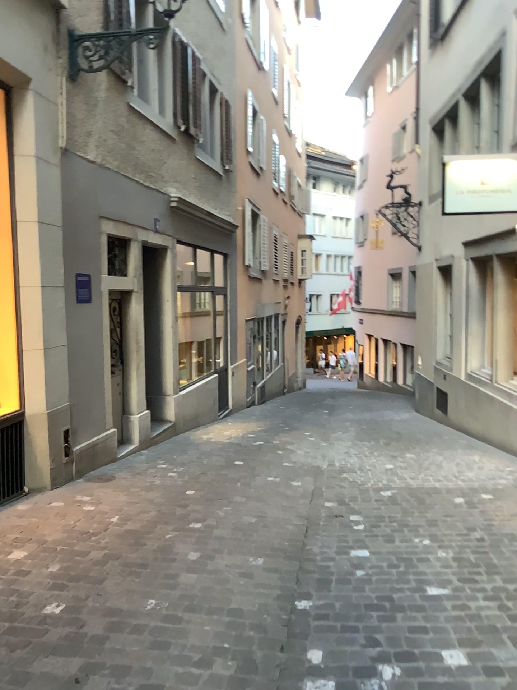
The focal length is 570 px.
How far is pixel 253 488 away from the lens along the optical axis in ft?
16.4

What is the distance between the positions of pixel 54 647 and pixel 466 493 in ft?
11.5

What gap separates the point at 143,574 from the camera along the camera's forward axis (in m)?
3.14

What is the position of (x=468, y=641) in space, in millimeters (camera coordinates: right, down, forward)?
(925, 1331, 2500)

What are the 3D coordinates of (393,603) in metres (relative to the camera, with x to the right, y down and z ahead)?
(0.68, 1.33, 2.86)

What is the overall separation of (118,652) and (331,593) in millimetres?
1144

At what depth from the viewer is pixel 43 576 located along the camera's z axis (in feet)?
10.1

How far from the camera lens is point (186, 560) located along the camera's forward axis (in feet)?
11.0

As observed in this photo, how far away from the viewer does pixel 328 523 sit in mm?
4105

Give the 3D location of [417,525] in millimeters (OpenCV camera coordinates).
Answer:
(1122, 1318, 4000)

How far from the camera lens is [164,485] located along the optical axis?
4949 mm

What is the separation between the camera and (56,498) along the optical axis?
14.8ft

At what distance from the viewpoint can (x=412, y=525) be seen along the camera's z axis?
13.1 ft

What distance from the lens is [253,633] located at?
8.44ft
